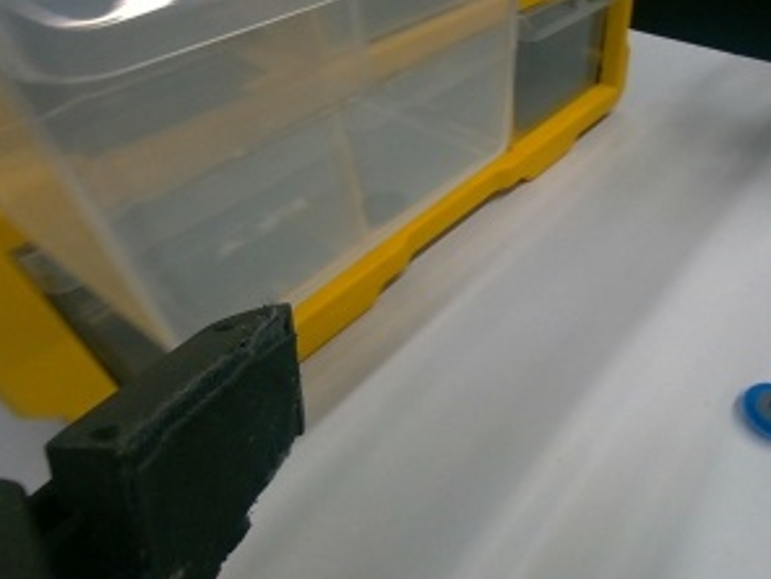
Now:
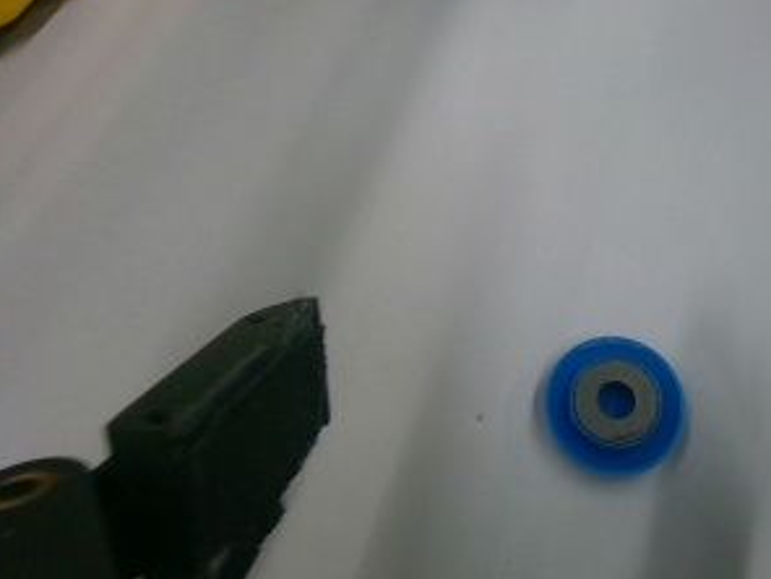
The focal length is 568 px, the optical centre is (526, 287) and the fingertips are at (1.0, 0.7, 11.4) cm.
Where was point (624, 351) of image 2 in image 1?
out of view
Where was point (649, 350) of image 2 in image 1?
out of view
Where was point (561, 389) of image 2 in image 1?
[752, 397]
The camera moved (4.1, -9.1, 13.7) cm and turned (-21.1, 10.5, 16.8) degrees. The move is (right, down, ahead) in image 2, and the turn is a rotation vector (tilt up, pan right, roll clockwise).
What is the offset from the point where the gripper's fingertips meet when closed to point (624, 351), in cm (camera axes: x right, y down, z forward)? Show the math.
In image 1: out of view, so can't triangulate
Estimated depth ~ 12.5 cm
Right of the camera = (x - centre x) * depth / focal length = (624 - 526) * 12.5 / 568 = 2.2 cm
Down from the camera = (y - centre y) * depth / focal length = (351 - 287) * 12.5 / 568 = 1.4 cm
Offset = (right, down, depth) - fingertips = (2.2, 1.4, 12.5) - (1.0, 0.7, 11.4) = (1.2, 0.7, 1.1) cm
Between the fingers? maybe
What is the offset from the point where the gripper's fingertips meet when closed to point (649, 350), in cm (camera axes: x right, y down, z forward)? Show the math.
In image 1: out of view, so can't triangulate
Estimated depth ~ 12.5 cm
Right of the camera = (x - centre x) * depth / focal length = (649 - 526) * 12.5 / 568 = 2.7 cm
Down from the camera = (y - centre y) * depth / focal length = (350 - 287) * 12.5 / 568 = 1.4 cm
Offset = (right, down, depth) - fingertips = (2.7, 1.4, 12.5) - (1.0, 0.7, 11.4) = (1.7, 0.7, 1.1) cm
Between the fingers? maybe
